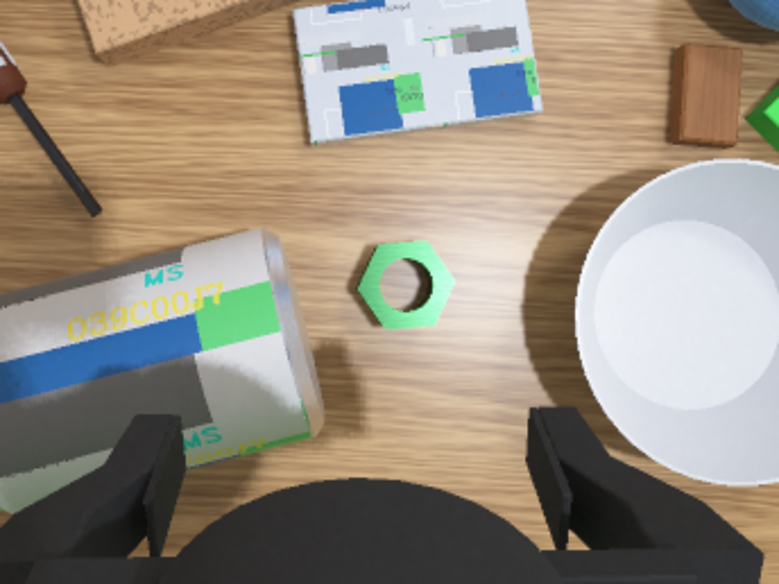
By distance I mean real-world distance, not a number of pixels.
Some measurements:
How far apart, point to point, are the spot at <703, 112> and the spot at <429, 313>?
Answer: 0.133 m
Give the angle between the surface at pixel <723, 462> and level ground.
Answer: 66°
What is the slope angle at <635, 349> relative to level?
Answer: 0°
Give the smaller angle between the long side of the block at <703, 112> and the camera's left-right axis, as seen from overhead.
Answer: 85°
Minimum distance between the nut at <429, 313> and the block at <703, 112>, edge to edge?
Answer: 0.105 m
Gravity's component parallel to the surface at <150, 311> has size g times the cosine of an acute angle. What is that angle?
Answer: 60°
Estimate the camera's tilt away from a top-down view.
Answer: 5°
